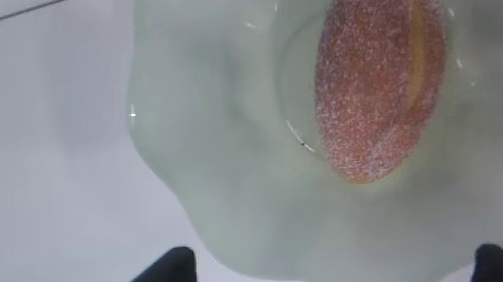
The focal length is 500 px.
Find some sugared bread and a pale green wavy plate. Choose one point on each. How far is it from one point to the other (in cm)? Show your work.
Sugared bread: pixel (381, 64), depth ≈ 22.0 cm
Pale green wavy plate: pixel (203, 156), depth ≈ 24.8 cm
Gap across the image ≈ 9.4 cm
Depth gap = 24.8 - 22.0 = 2.8 cm
Total distance = √(gap across the image² + depth gap²) = √(9.4² + 2.8²) = 9.8 cm
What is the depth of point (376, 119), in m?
0.23
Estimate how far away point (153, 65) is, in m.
0.24
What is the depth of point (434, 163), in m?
0.28
